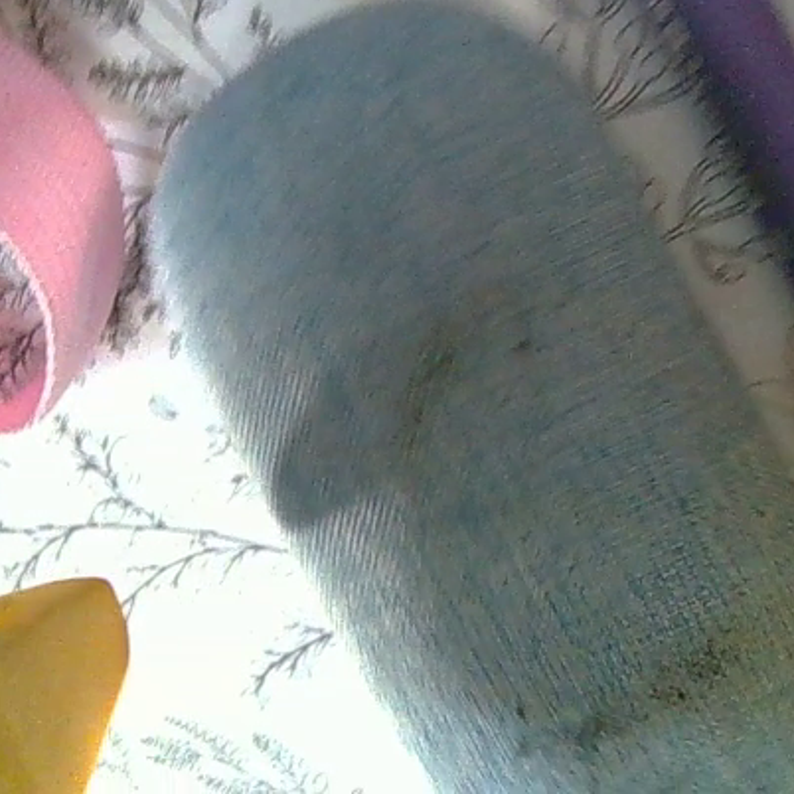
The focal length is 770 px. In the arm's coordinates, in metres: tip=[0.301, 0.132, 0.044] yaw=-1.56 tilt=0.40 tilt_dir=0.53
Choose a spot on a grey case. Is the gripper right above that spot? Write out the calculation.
Grey case: pixel (514, 498)
Spot straight below the gripper: (509, 613)
Gap right in the image ≈ 0.002 m
Gap up in the image ≈ 0.017 m
Image right, in the arm's axes = (cos(yaw), sin(yaw)) = (cos(-1.56), sin(-1.56)) = (0.011, -1.000)
Image up, in the arm's axes = (-sin(yaw), cos(yaw)) = (1.000, 0.011)
Move = gap right * image right + gap up * image up = 0.002 * (0.011, -1.000) + 0.017 * (1.000, 0.011) = (0.017, -0.002) m
Goal = tip + move = (0.301, 0.132) + (0.017, -0.002) = (0.318, 0.130) m
Distance to move = sqrt(0.017^2 + (-0.002)^2) = 0.017 m
Lined up (within 0.02 m)? 0.017 < 0.02, so yes
